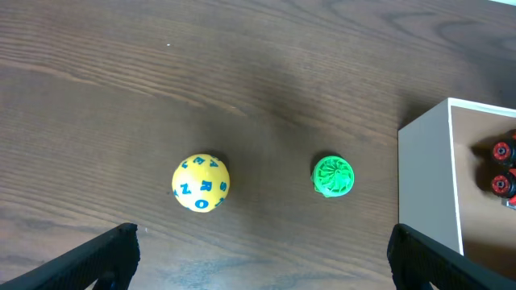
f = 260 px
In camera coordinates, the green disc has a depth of 13 inches.
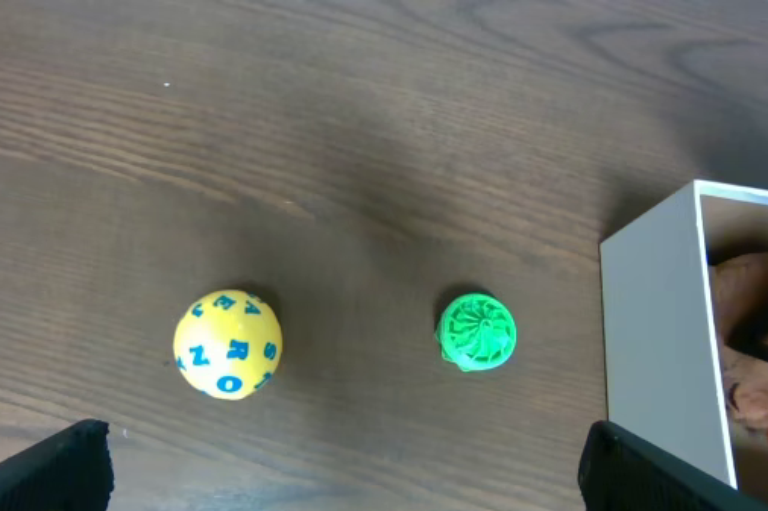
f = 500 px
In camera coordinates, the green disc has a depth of 13 inches.
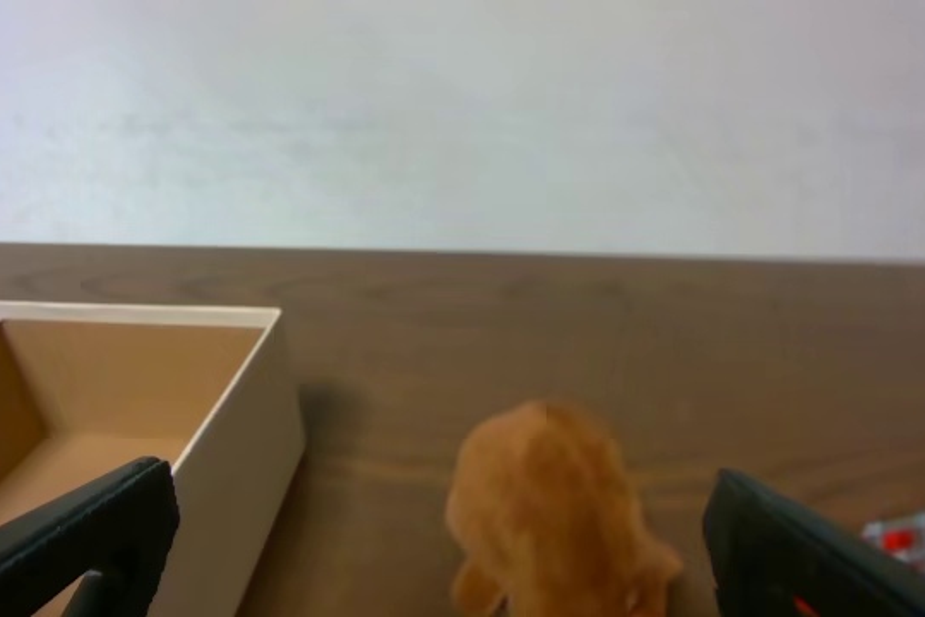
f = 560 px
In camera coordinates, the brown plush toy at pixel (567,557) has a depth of 8 inches.
